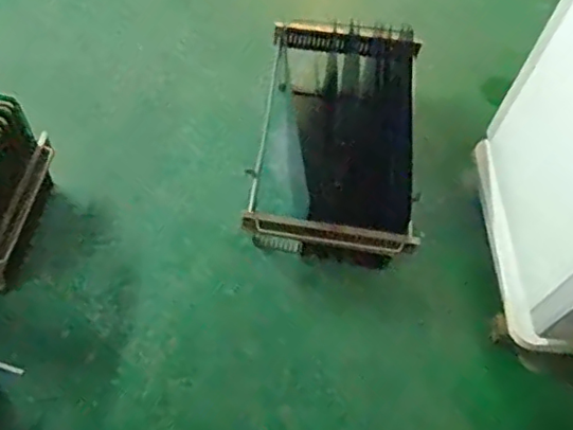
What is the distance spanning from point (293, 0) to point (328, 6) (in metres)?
0.15

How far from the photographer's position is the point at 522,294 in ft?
5.38

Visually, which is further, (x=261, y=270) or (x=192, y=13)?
(x=192, y=13)

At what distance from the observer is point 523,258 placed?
166.0 cm

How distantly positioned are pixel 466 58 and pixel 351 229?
1.54 metres

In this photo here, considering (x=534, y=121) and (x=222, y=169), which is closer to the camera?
(x=534, y=121)

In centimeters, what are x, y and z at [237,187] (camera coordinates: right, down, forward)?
(-14.3, -8.0, 177.0)

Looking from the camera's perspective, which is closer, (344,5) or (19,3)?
(19,3)

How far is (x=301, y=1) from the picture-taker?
2482mm

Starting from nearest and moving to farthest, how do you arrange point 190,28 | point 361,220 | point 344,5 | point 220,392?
1. point 220,392
2. point 361,220
3. point 190,28
4. point 344,5

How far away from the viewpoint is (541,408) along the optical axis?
163.0cm

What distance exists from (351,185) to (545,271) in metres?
0.52

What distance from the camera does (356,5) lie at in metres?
2.60

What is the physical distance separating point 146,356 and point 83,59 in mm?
1000

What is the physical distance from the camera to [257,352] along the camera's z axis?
1.53 m

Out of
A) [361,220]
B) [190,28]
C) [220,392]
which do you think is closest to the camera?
[220,392]

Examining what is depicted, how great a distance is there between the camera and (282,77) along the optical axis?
6.334 ft

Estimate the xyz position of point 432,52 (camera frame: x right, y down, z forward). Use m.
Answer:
(0.644, -0.731, 2.808)

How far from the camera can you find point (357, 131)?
5.929ft

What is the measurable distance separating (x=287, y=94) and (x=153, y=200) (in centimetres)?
54.1

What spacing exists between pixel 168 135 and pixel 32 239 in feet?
1.70

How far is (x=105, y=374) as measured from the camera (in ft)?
4.92

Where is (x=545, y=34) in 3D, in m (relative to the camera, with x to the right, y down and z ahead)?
(0.590, -0.418, 1.477)
